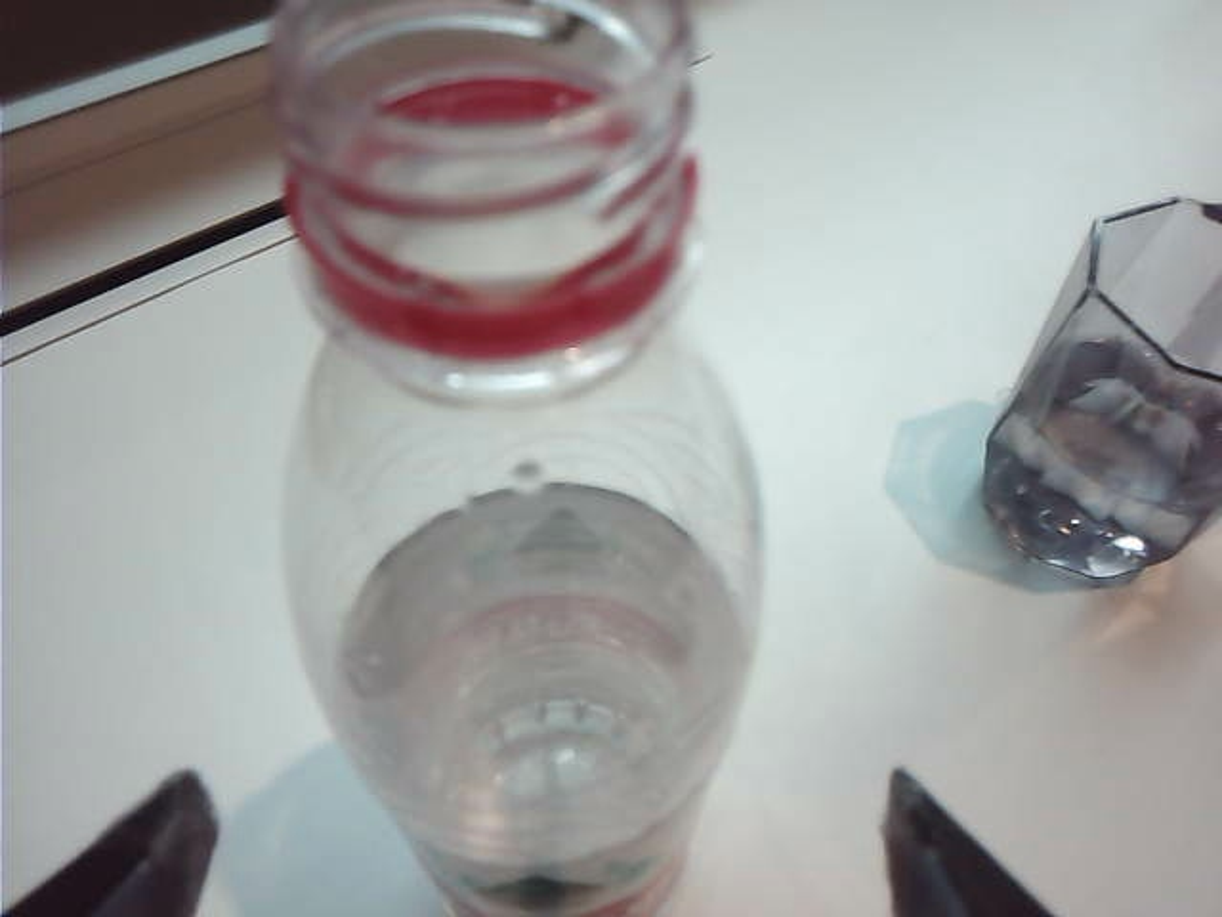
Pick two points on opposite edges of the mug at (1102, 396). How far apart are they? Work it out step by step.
Actual size: about 11.9 cm
Endpoints: (1102, 220), (1102, 581)
Size in pixels = 581 - 220 = 361 px
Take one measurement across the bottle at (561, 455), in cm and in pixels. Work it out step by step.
Actual size: about 16.9 cm
Endpoints: (291, 461), (749, 452)
Size in pixels = sqrt((749 - 291)^2 + (461 - 452)^2) = 458 px
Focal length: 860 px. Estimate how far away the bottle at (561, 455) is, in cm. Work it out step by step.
Distance from the camera = focal length * actual size / size in pixels = 860 * 16.9 / 458 = 31.7 cm
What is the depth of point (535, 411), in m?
0.336
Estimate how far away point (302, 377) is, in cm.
34.4
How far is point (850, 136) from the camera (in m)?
0.455
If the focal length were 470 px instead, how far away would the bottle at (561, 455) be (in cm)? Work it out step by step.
Distance from the camera = focal length * actual size / size in pixels = 470 * 16.9 / 458 = 17.3 cm
